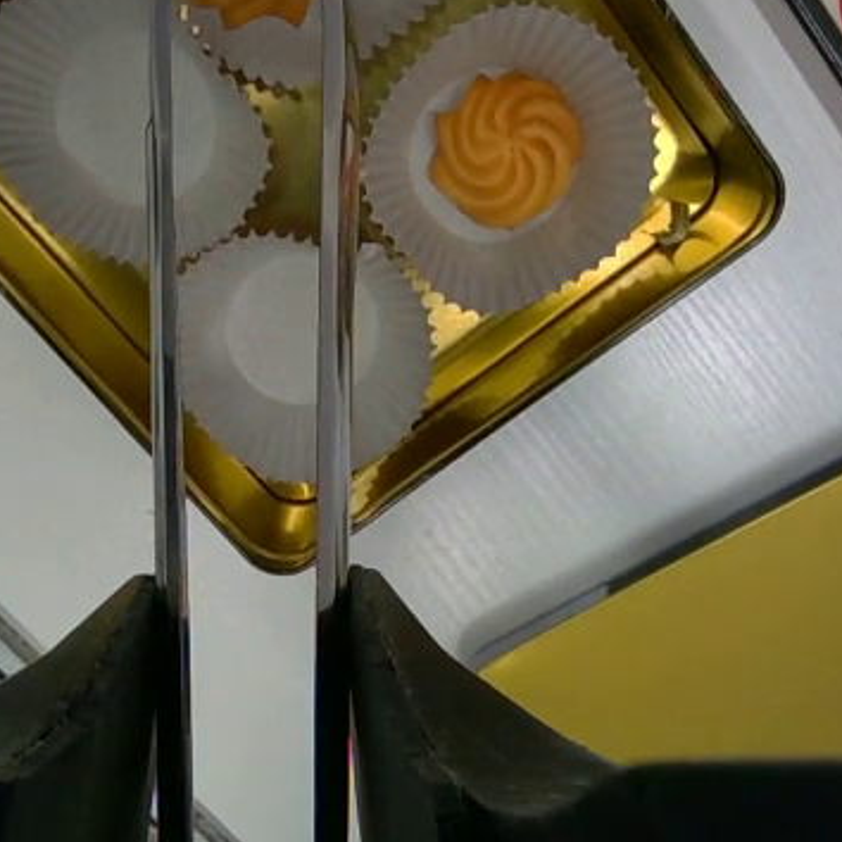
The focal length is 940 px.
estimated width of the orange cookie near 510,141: 4.0 cm.
